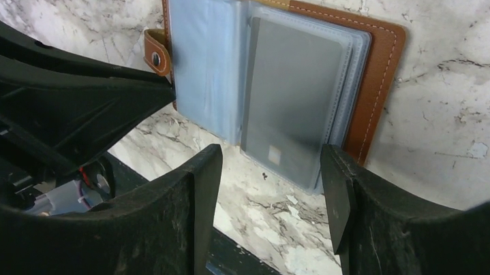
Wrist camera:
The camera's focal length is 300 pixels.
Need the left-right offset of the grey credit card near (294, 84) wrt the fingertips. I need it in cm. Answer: right: 1.2
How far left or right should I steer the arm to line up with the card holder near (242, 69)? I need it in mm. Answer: left: 18
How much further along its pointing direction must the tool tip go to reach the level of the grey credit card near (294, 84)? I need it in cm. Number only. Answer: 2.7
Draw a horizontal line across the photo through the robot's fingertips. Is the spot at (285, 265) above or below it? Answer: below
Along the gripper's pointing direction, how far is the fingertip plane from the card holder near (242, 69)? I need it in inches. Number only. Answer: 1.9
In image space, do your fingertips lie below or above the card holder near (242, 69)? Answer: below
